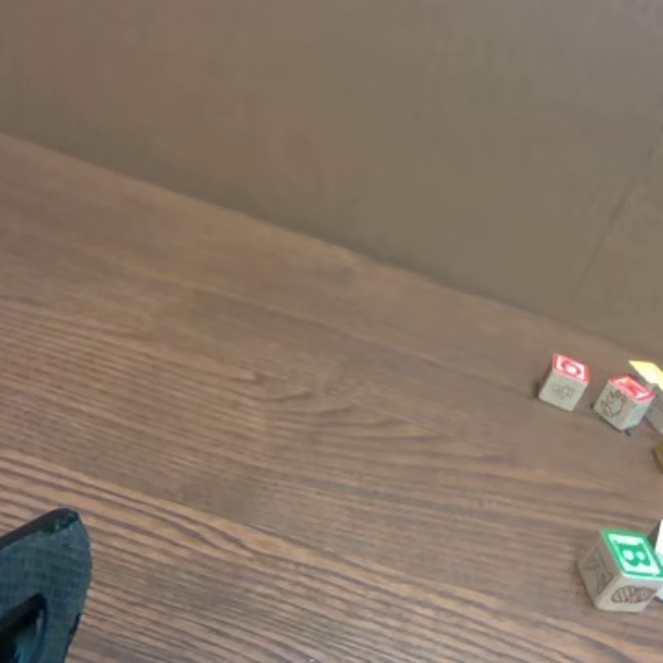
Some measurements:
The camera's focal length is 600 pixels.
> Is 20 inches more than the distance from the fingertips to the whitish block at [623, 573]? Answer yes or no.
Yes
> Quick check: fingertips to the white block at [566, 380], along the approach axis, how far (inches)? Number only.
13.3
